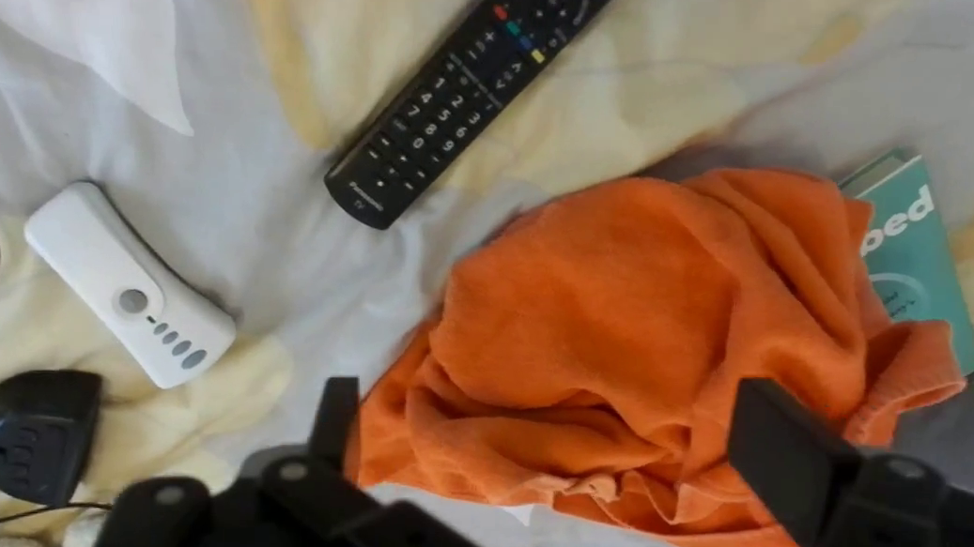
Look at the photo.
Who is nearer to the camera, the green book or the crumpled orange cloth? crumpled orange cloth
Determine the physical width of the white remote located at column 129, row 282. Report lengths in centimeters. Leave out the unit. 4.8
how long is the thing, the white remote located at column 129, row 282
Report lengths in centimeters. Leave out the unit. 13.1
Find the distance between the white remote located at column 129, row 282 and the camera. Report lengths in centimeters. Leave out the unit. 39.8
